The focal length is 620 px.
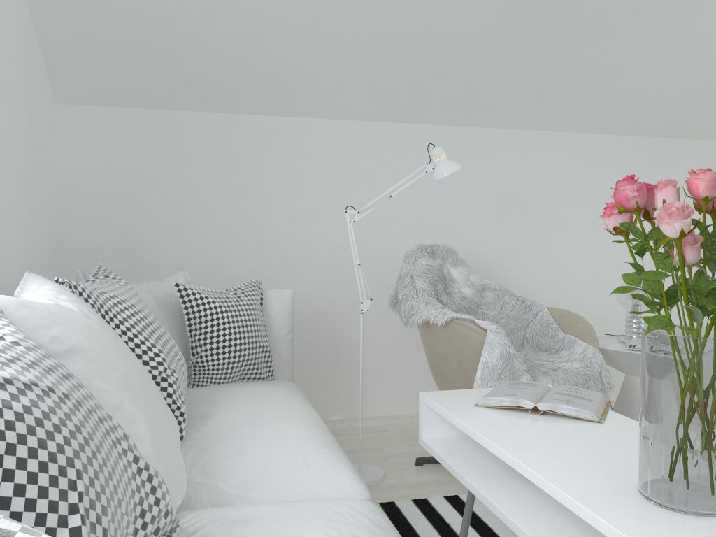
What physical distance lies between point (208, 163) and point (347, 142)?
2.43 feet

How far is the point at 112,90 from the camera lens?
9.66ft

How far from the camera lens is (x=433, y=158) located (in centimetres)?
261

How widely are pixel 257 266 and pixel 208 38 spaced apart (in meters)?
1.14

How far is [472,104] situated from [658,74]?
1003 mm

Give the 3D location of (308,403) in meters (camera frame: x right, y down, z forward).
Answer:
(-0.17, 0.48, 2.19)

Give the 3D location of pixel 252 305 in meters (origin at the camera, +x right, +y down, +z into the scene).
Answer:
(-0.41, 0.14, 2.40)

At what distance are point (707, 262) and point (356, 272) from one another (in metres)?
1.51

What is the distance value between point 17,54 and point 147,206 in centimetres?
93

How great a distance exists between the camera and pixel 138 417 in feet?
3.93

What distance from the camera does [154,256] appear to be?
3119 mm

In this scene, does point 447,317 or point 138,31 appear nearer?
point 447,317

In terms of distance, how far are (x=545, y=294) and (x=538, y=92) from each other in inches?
45.7

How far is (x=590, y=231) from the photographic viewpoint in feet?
12.2

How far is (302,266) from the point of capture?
3.31m

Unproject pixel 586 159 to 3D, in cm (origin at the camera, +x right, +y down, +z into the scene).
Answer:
(136, -65, 370)

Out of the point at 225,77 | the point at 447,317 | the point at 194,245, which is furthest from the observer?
the point at 194,245

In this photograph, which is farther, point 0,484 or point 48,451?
point 48,451

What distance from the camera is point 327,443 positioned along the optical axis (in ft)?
5.57

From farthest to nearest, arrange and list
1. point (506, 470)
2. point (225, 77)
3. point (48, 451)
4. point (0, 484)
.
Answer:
point (225, 77) > point (506, 470) > point (48, 451) > point (0, 484)

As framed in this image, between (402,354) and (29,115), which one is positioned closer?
(29,115)

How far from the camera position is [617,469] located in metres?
1.27

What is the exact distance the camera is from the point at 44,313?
1138mm
